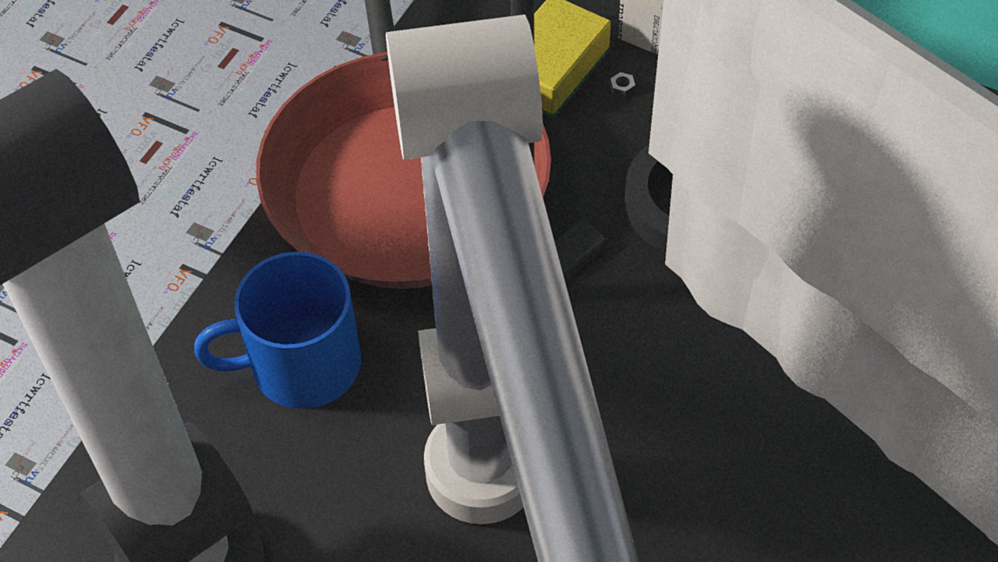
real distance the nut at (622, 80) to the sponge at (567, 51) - 0.2 feet
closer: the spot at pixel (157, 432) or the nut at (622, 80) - The spot at pixel (157, 432)
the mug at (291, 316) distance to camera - 4.0 feet
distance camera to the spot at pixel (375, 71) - 4.4 feet
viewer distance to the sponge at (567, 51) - 4.4 feet
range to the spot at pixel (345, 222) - 4.2 feet
